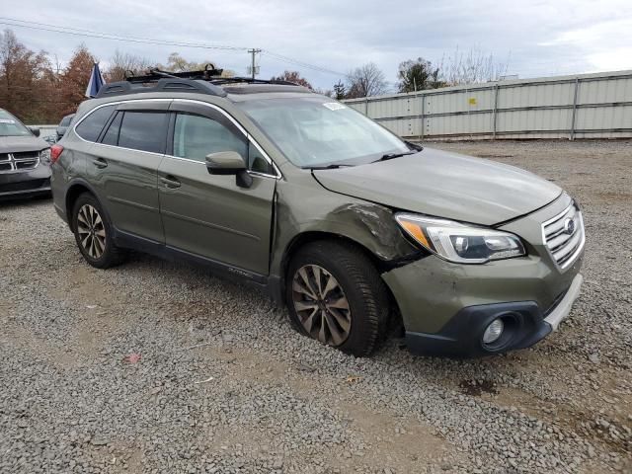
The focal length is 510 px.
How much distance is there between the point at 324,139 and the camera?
12.3 ft

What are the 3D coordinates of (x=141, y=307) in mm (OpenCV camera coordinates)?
(-1437, 582, 4168)

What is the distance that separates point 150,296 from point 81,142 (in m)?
1.77

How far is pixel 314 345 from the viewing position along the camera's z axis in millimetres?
3340

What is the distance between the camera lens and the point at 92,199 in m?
4.84

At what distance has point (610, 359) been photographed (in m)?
3.12

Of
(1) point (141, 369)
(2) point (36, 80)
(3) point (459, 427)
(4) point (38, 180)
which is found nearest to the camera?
(3) point (459, 427)

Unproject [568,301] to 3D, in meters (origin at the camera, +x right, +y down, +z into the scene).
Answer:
(1.45, 0.37, 2.91)

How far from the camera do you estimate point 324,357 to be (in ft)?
10.5

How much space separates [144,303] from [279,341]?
1.41 metres

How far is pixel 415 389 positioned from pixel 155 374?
1573mm

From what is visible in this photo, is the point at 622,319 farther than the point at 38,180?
No

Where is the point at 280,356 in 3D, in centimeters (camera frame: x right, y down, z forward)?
(-23, 78, 329)

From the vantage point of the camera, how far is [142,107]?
4.36 metres

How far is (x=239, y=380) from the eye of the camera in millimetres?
3037

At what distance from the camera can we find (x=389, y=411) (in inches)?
107

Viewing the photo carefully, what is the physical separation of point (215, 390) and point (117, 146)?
8.65ft

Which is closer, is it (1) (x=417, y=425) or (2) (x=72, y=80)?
(1) (x=417, y=425)

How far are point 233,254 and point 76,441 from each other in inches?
60.1

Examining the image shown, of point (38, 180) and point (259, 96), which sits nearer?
point (259, 96)

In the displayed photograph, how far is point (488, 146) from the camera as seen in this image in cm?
1758

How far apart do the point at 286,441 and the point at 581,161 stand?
12.0 metres

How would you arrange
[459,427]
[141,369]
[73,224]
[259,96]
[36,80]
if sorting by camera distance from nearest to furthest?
[459,427]
[141,369]
[259,96]
[73,224]
[36,80]
